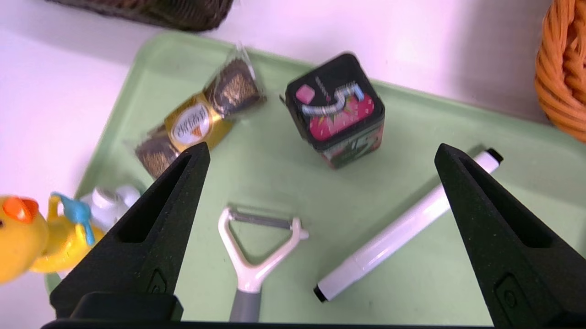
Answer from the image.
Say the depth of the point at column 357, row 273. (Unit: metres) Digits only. 0.201
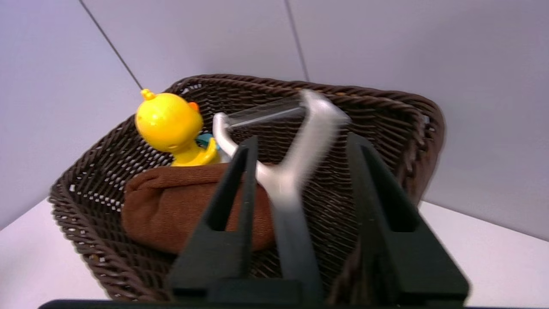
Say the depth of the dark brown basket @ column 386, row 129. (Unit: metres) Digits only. 0.191
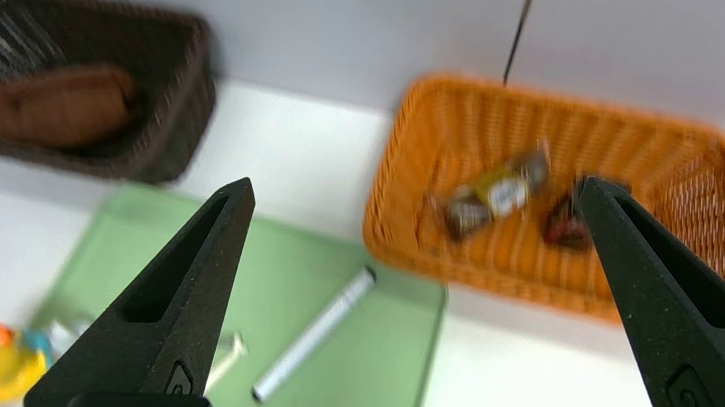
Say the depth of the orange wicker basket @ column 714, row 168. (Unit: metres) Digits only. 0.364
